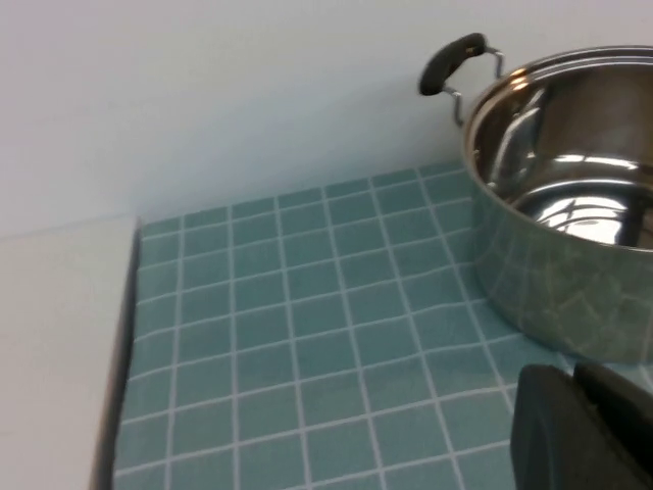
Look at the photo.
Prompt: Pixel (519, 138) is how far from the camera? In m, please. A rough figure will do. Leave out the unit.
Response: 0.53

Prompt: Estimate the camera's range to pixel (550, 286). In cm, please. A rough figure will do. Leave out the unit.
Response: 42

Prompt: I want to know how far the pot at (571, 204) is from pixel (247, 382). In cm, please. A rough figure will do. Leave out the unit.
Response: 33

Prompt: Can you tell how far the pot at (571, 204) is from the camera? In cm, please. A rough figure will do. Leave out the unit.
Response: 56

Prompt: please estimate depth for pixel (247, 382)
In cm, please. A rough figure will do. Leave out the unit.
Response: 49

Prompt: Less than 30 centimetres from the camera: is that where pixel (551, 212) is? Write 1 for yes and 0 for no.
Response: 0

